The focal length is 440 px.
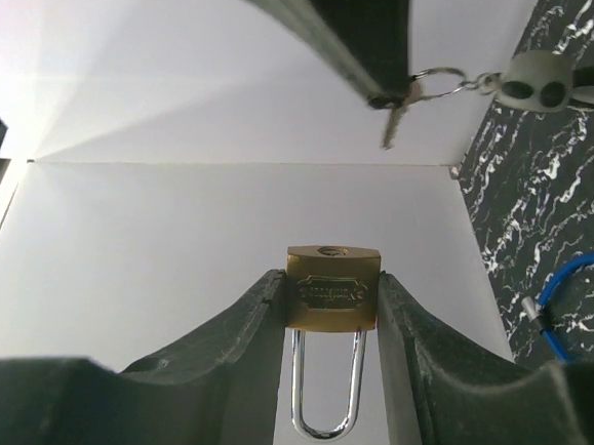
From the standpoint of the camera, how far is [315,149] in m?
1.008

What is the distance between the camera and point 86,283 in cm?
85.5

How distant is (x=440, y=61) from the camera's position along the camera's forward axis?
0.818 meters

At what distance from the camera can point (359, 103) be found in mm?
899

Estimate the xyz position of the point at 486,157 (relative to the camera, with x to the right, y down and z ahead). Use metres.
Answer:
(0.373, -0.128, 0.841)

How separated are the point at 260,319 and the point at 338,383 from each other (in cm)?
70.5

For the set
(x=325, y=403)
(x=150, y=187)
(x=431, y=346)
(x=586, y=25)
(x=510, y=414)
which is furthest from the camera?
(x=150, y=187)

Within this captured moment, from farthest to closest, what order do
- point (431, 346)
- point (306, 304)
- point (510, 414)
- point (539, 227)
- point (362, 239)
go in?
point (362, 239) → point (539, 227) → point (306, 304) → point (431, 346) → point (510, 414)

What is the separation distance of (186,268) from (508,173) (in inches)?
24.66

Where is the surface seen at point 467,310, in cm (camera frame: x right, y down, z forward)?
(33.1, 17.1, 83.4)

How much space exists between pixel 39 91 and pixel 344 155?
618 millimetres

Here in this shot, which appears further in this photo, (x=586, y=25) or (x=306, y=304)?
(x=586, y=25)

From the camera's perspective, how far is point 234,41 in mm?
790

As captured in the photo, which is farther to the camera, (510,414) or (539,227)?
(539,227)

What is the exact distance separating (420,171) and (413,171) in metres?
0.015

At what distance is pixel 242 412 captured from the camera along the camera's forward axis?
80 millimetres

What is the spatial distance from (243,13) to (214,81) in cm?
15.3

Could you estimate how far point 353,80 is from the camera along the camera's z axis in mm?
162

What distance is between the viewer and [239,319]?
10.0 cm

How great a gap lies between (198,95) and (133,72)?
0.120 m

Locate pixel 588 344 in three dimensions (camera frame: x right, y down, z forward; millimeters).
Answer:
(389, 162, 553)

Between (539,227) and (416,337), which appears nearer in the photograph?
(416,337)

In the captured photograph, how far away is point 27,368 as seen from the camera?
1.39 inches
